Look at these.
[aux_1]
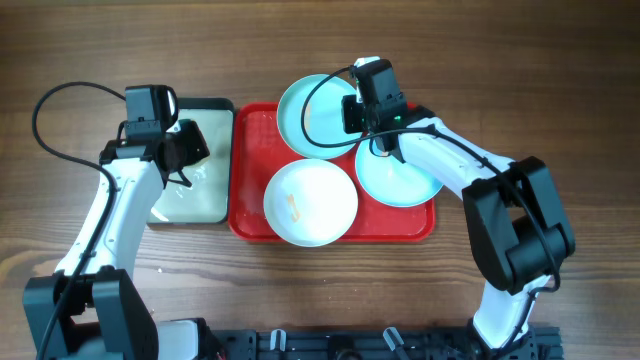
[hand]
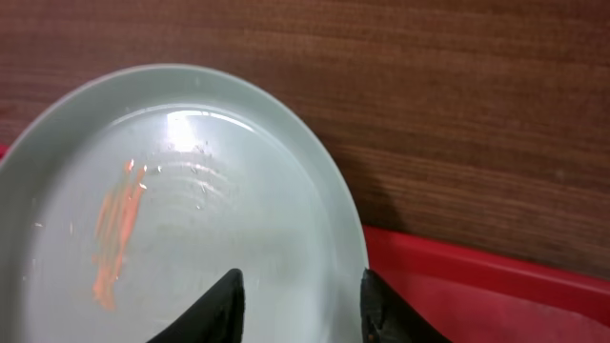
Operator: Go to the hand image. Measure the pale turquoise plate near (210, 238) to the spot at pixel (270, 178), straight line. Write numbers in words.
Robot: Forty-three millimetres
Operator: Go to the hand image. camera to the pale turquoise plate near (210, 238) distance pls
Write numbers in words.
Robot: One hundred fifty millimetres
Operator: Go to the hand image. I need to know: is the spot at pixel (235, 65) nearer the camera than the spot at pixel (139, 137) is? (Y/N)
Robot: N
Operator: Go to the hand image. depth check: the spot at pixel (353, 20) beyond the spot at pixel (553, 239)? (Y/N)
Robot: Y
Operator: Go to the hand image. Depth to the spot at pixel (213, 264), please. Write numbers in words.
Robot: One hundred forty-eight millimetres
